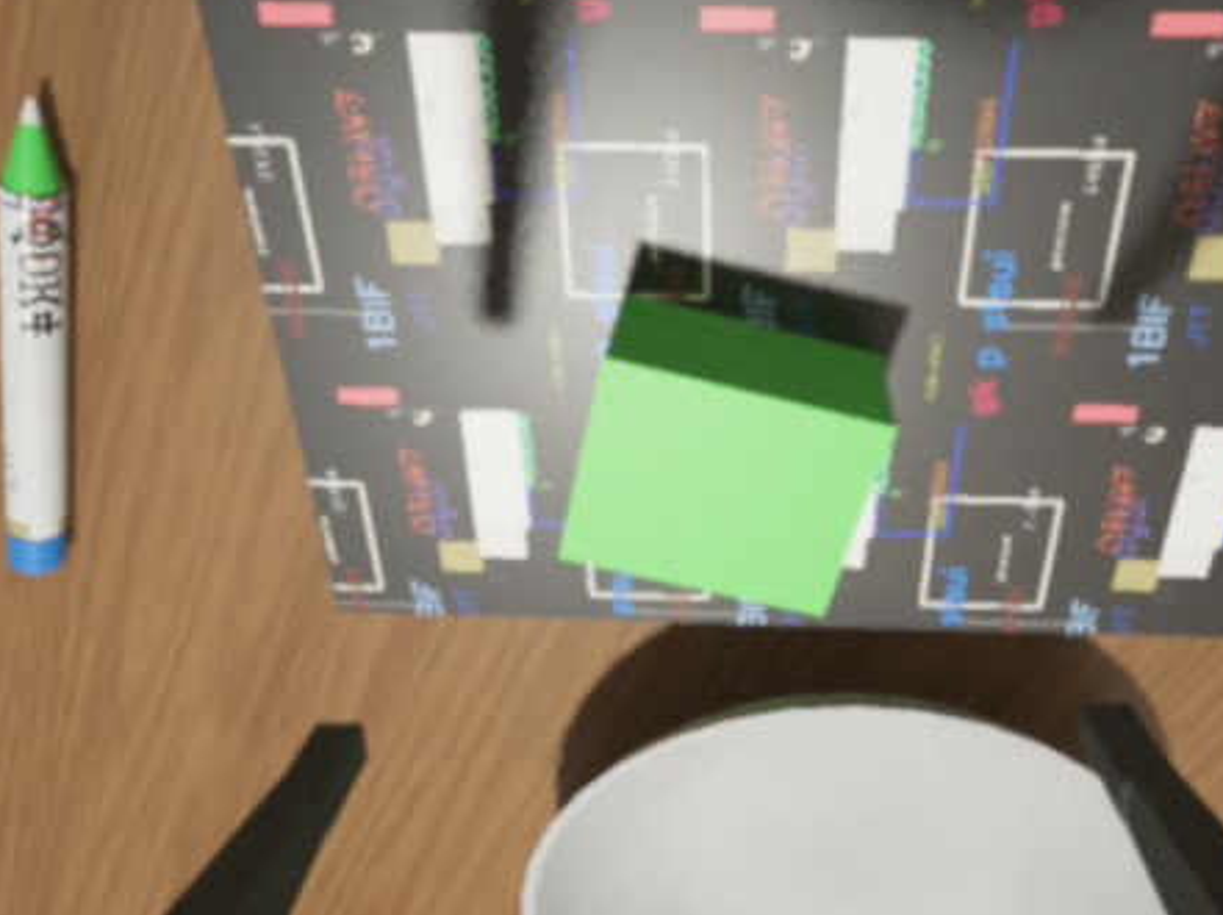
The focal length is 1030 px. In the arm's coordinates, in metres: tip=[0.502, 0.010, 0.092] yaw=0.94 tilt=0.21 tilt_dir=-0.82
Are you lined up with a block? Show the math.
Block: pixel (727, 456)
Where the gripper would land: (732, 521)
Offset right in the picture ~ -0.001 m
Offset up in the picture ~ 0.014 m
Picture right, in the arm's axes = (cos(yaw), sin(yaw)) = (cos(0.94), sin(0.94)) = (0.590, 0.808)
Picture up, in the arm's axes = (-sin(yaw), cos(yaw)) = (-0.808, 0.590)
Move = offset right * picture right + offset up * picture up = -0.001 * (0.590, 0.808) + 0.014 * (-0.808, 0.590) = (-0.012, 0.007) m
Goal = tip + move = (0.502, 0.010) + (-0.012, 0.007) = (0.490, 0.017) m
Length of the move = sqrt((-0.012)**2 + 0.007**2) = 0.014 m
Lined up (within 0.02 m)? 0.014 < 0.02, so yes
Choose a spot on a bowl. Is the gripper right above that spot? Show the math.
Bowl: pixel (844, 885)
Where the gripper would land: (732, 521)
Offset right in the picture ~ 0.030 m
Offset up in the picture ~ -0.180 m
Picture right, in the arm's axes = (cos(yaw), sin(yaw)) = (cos(0.94), sin(0.94)) = (0.590, 0.808)
Picture up, in the arm's axes = (-sin(yaw), cos(yaw)) = (-0.808, 0.590)
Move = offset right * picture right + offset up * picture up = 0.030 * (0.590, 0.808) + (-0.180) * (-0.808, 0.590) = (0.163, -0.082) m
Goal = tip + move = (0.502, 0.010) + (0.163, -0.082) = (0.665, -0.072) m
Length of the move = sqrt(0.163**2 + (-0.082)**2) = 0.182 m
Lined up (within 0.02 m)? 0.182 >= 0.02, so no
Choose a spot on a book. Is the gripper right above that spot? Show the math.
Book: pixel (905, 162)
Where the gripper would land: (732, 521)
Offset right in the picture ~ 0.033 m
Offset up in the picture ~ 0.061 m
Picture right, in the arm's axes = (cos(yaw), sin(yaw)) = (cos(0.94), sin(0.94)) = (0.590, 0.808)
Picture up, in the arm's axes = (-sin(yaw), cos(yaw)) = (-0.808, 0.590)
Move = offset right * picture right + offset up * picture up = 0.033 * (0.590, 0.808) + 0.061 * (-0.808, 0.590) = (-0.030, 0.063) m
Goal = tip + move = (0.502, 0.010) + (-0.030, 0.063) = (0.472, 0.073) m
Length of the move = sqrt((-0.030)**2 + 0.063**2) = 0.070 m
Lined up (within 0.02 m)? 0.070 >= 0.02, so no
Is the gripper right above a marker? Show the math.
Marker: pixel (34, 345)
Where the gripper would land: (732, 521)
Offset right in the picture ~ -0.158 m
Offset up in the picture ~ 0.018 m
Picture right, in the arm's axes = (cos(yaw), sin(yaw)) = (cos(0.94), sin(0.94)) = (0.590, 0.808)
Picture up, in the arm's axes = (-sin(yaw), cos(yaw)) = (-0.808, 0.590)
Move = offset right * picture right + offset up * picture up = -0.158 * (0.590, 0.808) + 0.018 * (-0.808, 0.590) = (-0.108, -0.117) m
Goal = tip + move = (0.502, 0.010) + (-0.108, -0.117) = (0.394, -0.107) m
Length of the move = sqrt((-0.108)**2 + (-0.117)**2) = 0.159 m
Lined up (within 0.02 m)? 0.159 >= 0.02, so no
